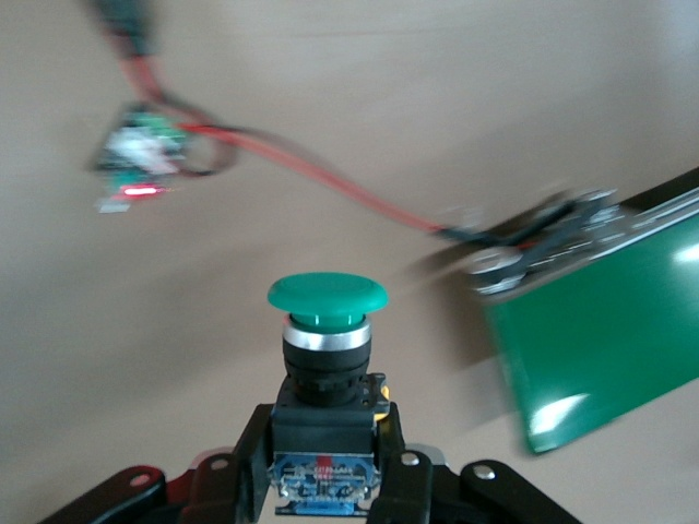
Please report the distance between the lens and point (631, 302). [millimetres] 299 mm
depth from camera for the green button @ (328, 328)
[millimetres] 130 mm
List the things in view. A green push button, black gripper fingers, a small circuit board, red and black wires, and a glossy green panel with metal fittings.
What depth does the camera see point (115, 63) at in millimetres? 240 mm
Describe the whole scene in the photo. A green mushroom-shaped push button on a black body is held between dark gripper fingers at the bottom of the photo. Behind it, on a plain pale surface, are a blurry small circuit board with a glowing red light, red and black wires, and a glossy green panel with metal fittings at the right.
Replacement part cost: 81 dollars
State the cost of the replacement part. 81 dollars
